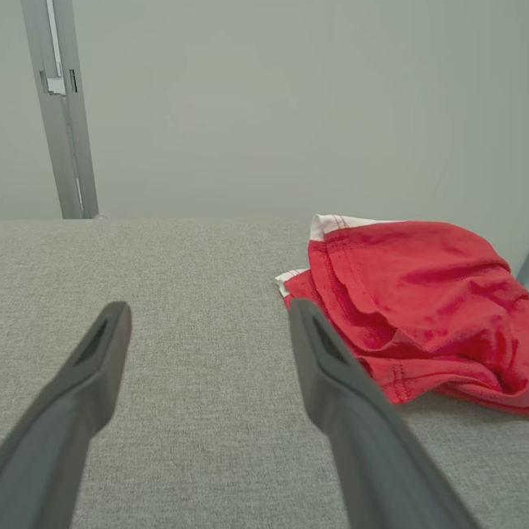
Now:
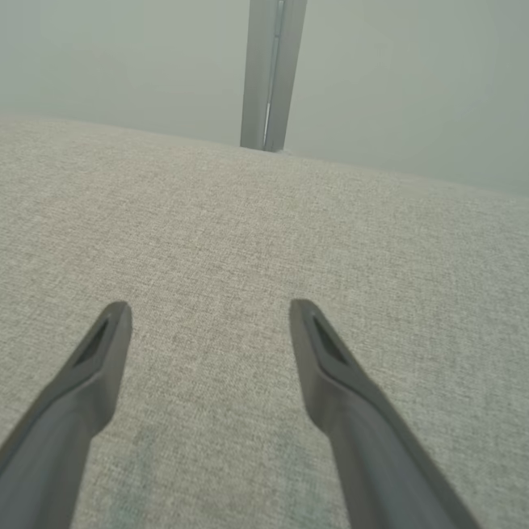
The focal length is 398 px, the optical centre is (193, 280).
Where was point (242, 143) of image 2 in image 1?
[64, 215]
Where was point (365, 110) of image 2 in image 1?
[149, 175]
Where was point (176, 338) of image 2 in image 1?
[9, 334]
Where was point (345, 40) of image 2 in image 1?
[120, 130]
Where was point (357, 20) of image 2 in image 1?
[124, 116]
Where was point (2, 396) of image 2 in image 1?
out of view
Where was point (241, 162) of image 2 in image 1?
[49, 230]
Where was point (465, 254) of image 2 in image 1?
[181, 255]
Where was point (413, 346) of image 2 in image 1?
[144, 306]
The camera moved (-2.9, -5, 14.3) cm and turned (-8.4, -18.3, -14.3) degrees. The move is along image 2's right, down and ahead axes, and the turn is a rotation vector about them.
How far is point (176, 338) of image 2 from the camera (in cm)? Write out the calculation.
Match in image 1: (9, 334)
Lens distortion: small
Corrected for the turn = (9, 334) rotated by (8.4, 18.3, 14.3) degrees = (147, 245)
Shift in y = 245 - 338 = -93 px
Pixels from centre = 245 - 280 = -35 px
Depth = (focal length * move down - pixels from centre * move ahead) / shift = (398 * (-5) - (-35) * 14.3) / (-93) = (-1990 - (-500.5)) / (-93) = -1489.5 / (-93) = 16.0 cm
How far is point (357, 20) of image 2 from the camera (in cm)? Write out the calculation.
Match in image 1: (124, 116)
Lens distortion: too large to triangulate
Depth ≈ 49.4 cm
